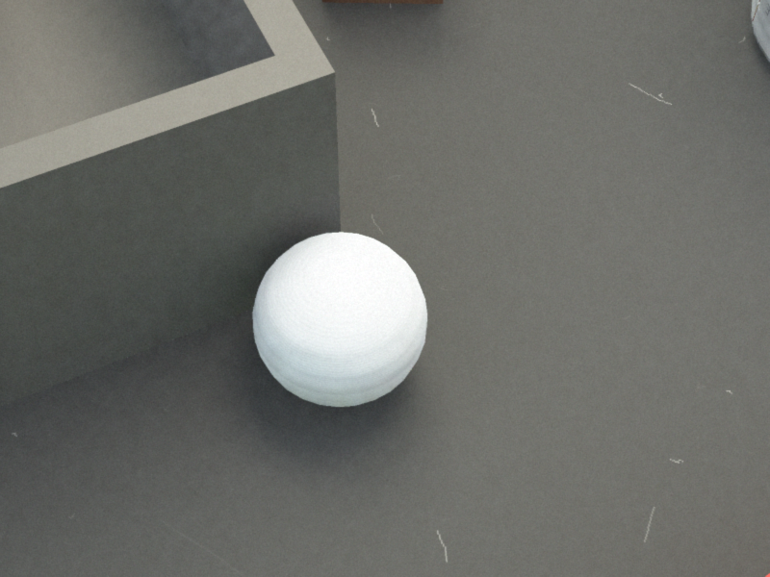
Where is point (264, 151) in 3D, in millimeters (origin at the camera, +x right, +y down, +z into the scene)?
(-26, -29, 276)

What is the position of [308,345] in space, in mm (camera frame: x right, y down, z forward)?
(-16, 12, 280)

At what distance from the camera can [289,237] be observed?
30.5 centimetres

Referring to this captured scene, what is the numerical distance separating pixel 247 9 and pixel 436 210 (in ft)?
0.282

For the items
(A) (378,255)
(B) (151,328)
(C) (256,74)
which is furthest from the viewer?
(B) (151,328)

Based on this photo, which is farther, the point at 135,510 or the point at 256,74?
the point at 135,510

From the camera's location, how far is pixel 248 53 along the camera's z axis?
0.954 ft

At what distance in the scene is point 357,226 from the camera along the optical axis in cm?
33.7

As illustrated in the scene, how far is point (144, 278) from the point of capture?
0.960 ft

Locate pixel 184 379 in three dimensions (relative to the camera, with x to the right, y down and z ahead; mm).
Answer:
(-48, 22, 312)

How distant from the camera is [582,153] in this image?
1.149ft

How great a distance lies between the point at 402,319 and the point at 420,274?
0.152 feet

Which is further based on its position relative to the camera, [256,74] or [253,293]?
[253,293]

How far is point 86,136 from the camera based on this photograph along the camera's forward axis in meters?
0.256

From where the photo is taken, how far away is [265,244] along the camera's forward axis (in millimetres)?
303

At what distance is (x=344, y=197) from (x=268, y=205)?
5.3 centimetres

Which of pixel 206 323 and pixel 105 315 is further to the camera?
pixel 206 323

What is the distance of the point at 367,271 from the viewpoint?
282 mm

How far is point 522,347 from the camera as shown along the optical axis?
317mm

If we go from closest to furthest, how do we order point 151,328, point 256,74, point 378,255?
point 256,74 < point 378,255 < point 151,328

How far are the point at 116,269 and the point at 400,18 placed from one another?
133 millimetres

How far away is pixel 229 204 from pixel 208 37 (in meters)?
0.063

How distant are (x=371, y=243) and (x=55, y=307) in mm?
71
